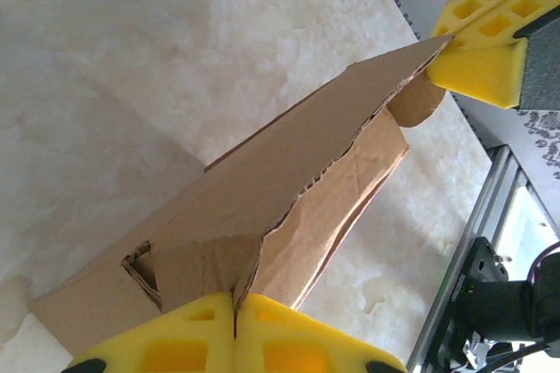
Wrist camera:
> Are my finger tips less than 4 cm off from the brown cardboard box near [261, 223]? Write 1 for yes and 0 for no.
1
